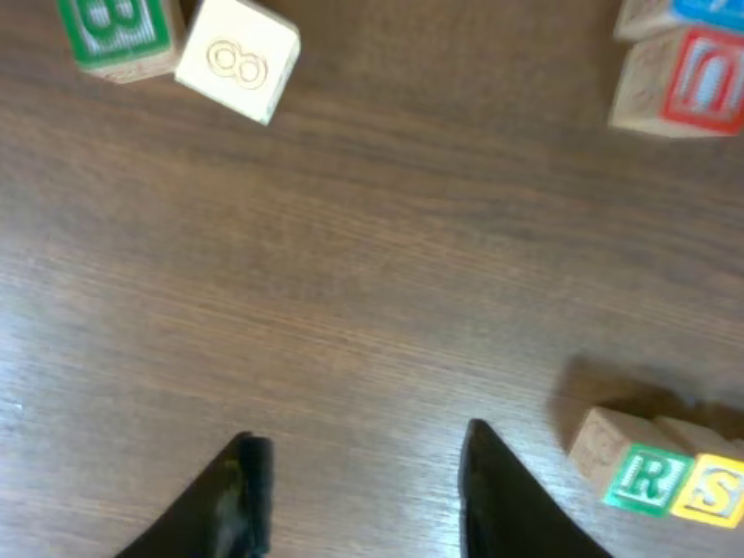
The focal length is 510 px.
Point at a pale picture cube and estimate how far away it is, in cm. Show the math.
Location: (242, 47)
Edge pixels: (191, 32), (287, 77)
Span in pixels = √((287 - 191)² + (77 - 32)²) = 106 px
True span ≈ 3.2 cm
Depth = focal length · true span / span in pixels = 510 · 3.2 / 106 = 15.4 cm
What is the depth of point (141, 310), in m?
0.21
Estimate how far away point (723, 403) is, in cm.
23.1
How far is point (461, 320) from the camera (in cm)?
21.4
